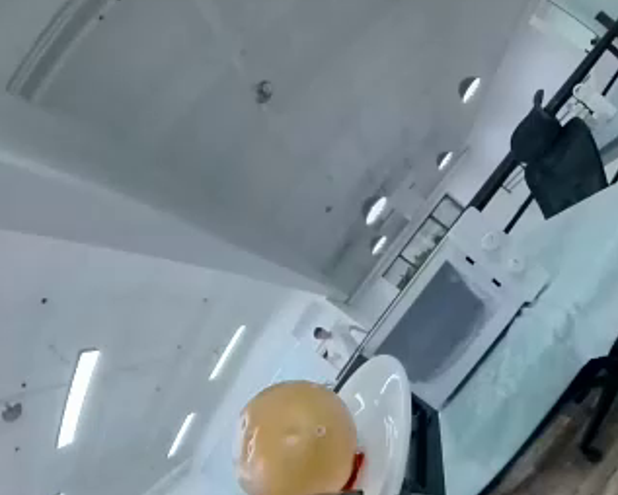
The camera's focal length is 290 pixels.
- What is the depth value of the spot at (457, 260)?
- 628mm
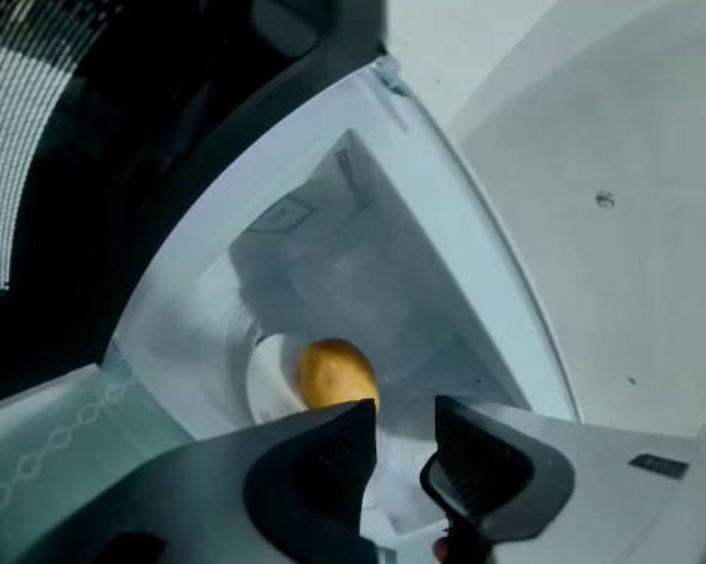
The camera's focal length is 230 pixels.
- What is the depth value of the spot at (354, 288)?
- 387mm
